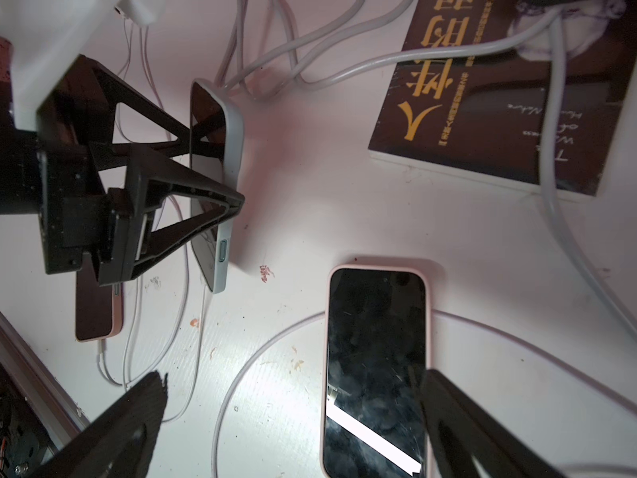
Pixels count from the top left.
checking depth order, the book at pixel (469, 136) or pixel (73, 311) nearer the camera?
The book at pixel (469, 136).
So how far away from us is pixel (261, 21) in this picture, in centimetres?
30.7 cm.
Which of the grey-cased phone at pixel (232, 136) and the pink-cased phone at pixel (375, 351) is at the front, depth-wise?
The grey-cased phone.
